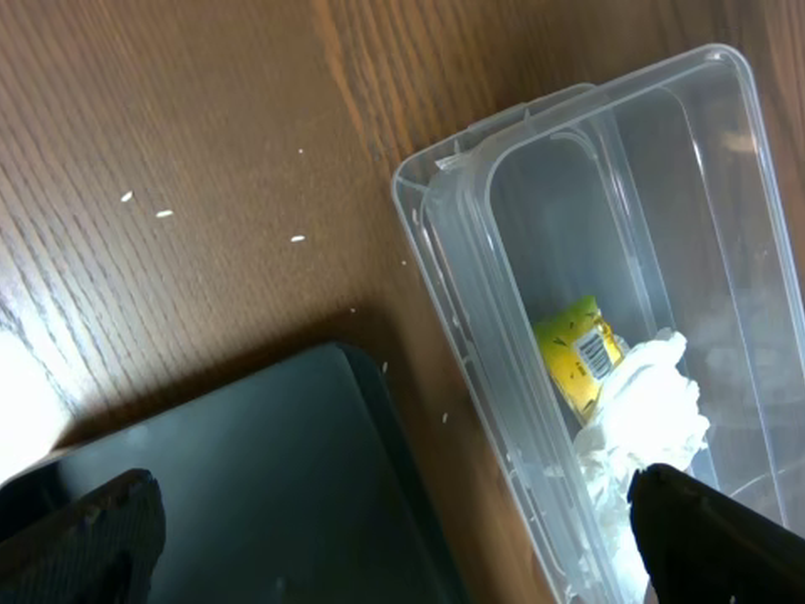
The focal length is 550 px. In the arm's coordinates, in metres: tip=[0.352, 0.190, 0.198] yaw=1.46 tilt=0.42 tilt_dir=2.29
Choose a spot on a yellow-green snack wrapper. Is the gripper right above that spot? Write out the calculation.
Yellow-green snack wrapper: at (577, 344)
Spot straight below the gripper: (277, 308)
Gap right in the image ≈ 0.163 m
Gap up in the image ≈ -0.020 m
Image right, in the arm's axes = (cos(yaw), sin(yaw)) = (cos(1.46), sin(1.46)) = (0.111, 0.994)
Image up, in the arm's axes = (-sin(yaw), cos(yaw)) = (-0.994, 0.111)
Move = gap right · image right + gap up · image up = 0.163 · (0.111, 0.994) + (-0.020) · (-0.994, 0.111) = (0.038, 0.160) m
New position = tip + move = (0.352, 0.190) + (0.038, 0.160) = (0.390, 0.350) m
Distance to move = √(0.038² + 0.160²) = 0.164 m
Lined up (within 0.02 m)? 0.164 ≥ 0.02, so no
